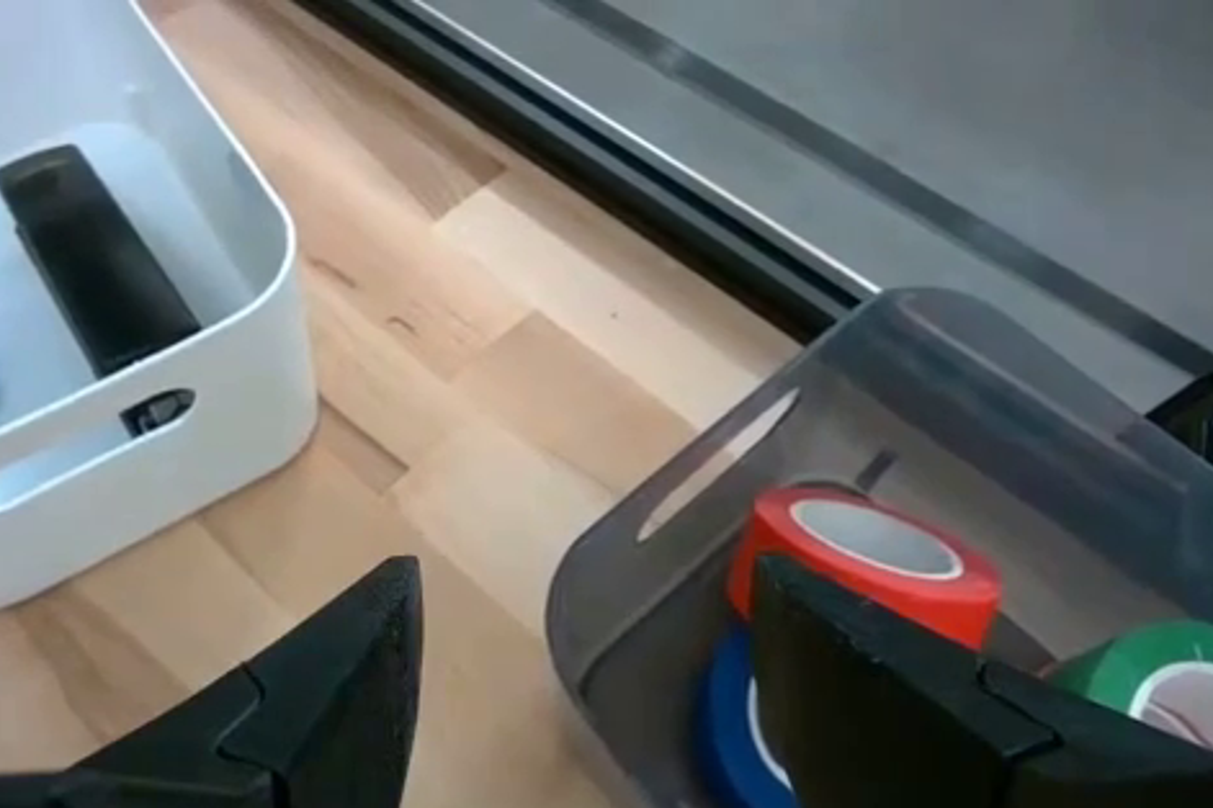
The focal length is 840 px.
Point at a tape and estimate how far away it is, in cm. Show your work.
Pixel: (856, 541)
Edges: (739, 546), (999, 582)
Apparent size = √((999 − 739)² + (582 − 546)²) = 262 px
Real size ≈ 6.3 cm
Distance = focal length × real size / apparent size = 840 × 6.3 / 262 = 20.2 cm
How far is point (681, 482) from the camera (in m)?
0.189
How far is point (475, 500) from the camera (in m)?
0.259
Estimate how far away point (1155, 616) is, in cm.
24.6
